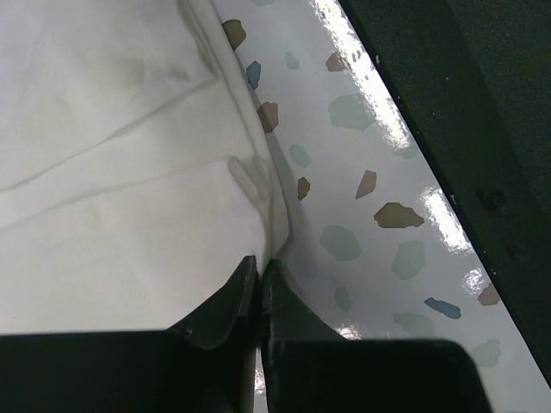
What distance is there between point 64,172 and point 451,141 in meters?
0.19

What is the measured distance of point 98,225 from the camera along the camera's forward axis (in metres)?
0.17

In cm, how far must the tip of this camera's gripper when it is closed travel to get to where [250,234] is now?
1.6

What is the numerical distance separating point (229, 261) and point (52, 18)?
0.15 m

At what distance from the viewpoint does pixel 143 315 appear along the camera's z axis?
0.18m

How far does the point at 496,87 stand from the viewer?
0.432 ft

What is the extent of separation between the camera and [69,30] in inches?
6.46

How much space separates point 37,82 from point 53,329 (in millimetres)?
135

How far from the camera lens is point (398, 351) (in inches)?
1.26

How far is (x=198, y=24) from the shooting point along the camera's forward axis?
0.15m

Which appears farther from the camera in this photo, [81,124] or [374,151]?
[81,124]

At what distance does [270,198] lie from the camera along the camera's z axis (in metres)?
0.15

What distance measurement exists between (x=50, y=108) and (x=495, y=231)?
0.22 metres

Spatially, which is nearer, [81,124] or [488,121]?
[488,121]

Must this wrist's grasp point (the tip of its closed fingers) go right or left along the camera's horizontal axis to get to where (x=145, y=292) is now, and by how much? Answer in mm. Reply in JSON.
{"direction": "left", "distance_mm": 63}

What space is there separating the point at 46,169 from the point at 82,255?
49mm

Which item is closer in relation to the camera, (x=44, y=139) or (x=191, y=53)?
(x=191, y=53)

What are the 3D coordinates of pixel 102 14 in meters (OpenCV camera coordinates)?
(-0.086, -0.094, 0.160)

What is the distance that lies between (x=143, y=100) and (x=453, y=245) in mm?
156

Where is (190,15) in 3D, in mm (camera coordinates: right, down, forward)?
(-41, -88, 151)

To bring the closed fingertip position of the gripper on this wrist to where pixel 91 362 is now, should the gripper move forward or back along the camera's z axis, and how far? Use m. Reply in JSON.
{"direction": "back", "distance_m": 0.117}

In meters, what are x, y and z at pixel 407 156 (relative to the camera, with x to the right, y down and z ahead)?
(0.055, -0.023, 0.144)

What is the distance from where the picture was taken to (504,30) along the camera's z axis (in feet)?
0.42

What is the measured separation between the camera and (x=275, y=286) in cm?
10.5

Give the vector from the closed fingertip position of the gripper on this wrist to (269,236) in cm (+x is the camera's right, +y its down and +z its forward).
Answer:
(0.3, -1.2, 0.6)
